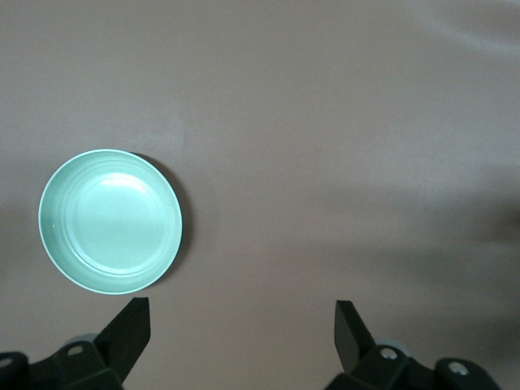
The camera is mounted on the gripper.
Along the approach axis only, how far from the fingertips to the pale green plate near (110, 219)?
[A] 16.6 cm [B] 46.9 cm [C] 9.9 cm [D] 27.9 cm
D
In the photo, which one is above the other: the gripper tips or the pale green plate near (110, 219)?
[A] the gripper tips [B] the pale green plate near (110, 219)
B
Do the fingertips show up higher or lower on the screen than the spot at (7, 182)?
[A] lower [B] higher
A
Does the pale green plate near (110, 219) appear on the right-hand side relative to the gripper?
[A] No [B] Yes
A
